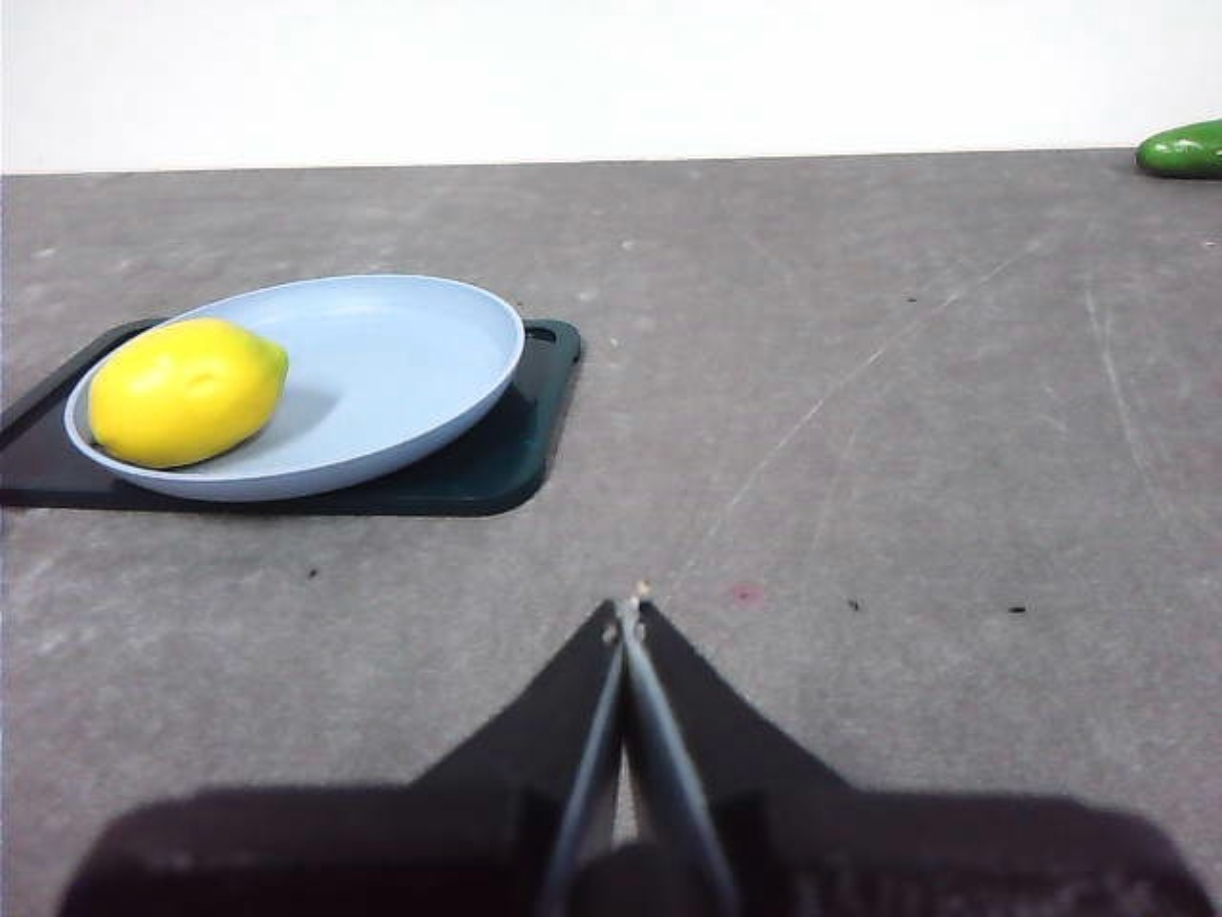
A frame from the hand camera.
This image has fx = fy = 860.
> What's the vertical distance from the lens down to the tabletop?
The camera is at 21.4 centimeters.
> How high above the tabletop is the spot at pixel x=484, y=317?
It's 2.7 centimeters up.
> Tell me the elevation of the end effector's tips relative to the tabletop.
I'd estimate 12.0 centimeters.
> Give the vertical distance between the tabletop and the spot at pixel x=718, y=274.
It's 0.0 centimeters up.
